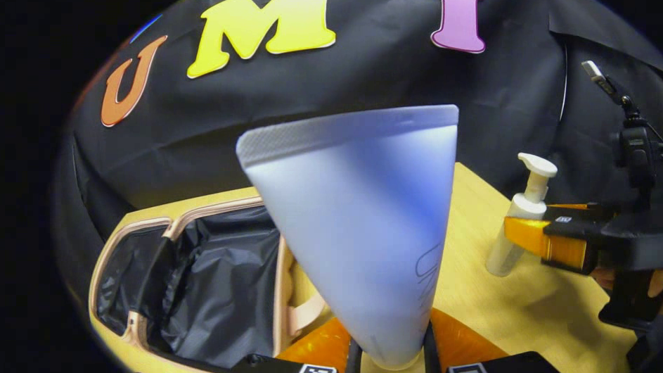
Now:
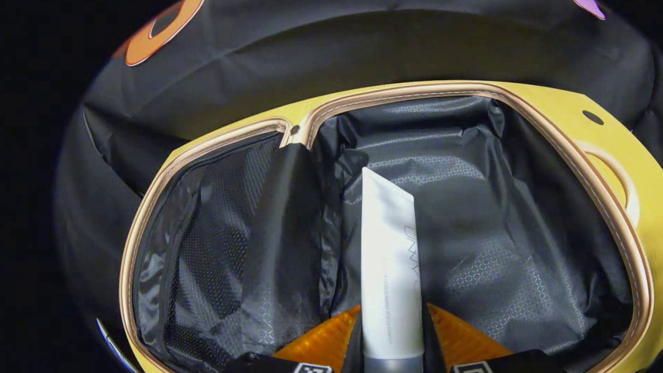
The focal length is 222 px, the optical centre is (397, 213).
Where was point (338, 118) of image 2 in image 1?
[196, 221]
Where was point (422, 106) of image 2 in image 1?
[236, 215]
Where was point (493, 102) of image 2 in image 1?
hidden
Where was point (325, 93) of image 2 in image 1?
[218, 191]
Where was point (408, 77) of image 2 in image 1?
hidden
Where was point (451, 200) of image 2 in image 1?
[237, 277]
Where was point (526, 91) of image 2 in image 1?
hidden
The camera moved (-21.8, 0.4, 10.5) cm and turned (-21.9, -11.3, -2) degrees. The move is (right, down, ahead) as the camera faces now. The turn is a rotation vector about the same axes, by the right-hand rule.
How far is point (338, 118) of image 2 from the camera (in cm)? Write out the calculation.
Same point in image 1: (196, 221)
Lens distortion: too large to triangulate
Estimated depth ≈ 19.5 cm
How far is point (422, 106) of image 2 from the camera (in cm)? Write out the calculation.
Same point in image 1: (236, 215)
Lens distortion: too large to triangulate
Estimated depth ≈ 20.4 cm
